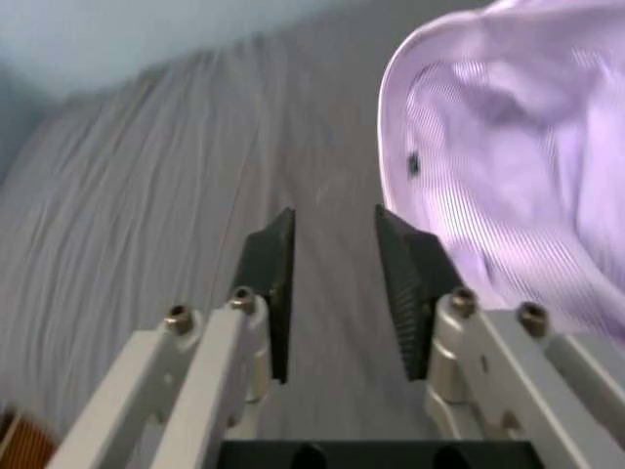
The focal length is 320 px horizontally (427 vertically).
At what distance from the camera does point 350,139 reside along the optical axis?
0.426 metres

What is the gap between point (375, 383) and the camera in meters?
0.271

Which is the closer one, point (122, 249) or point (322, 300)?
point (322, 300)

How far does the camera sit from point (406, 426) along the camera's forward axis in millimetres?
249

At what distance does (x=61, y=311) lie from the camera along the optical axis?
504 mm

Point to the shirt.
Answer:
[508,186]

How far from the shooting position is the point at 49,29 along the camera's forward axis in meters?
0.583

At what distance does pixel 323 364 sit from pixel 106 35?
0.588 metres

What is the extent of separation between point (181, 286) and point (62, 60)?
19.38 inches

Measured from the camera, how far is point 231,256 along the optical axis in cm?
40.9

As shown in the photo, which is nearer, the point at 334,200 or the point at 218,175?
the point at 334,200

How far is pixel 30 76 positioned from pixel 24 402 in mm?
529

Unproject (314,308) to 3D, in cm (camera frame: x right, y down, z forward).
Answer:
(0.5, 5.6, 32.5)

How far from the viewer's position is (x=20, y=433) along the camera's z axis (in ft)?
1.389

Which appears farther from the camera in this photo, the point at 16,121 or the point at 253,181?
the point at 16,121

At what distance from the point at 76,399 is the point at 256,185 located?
31.3cm

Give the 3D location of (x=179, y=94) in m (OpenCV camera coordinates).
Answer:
(-0.255, -0.206, 0.615)

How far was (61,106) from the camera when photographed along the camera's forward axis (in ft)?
2.327
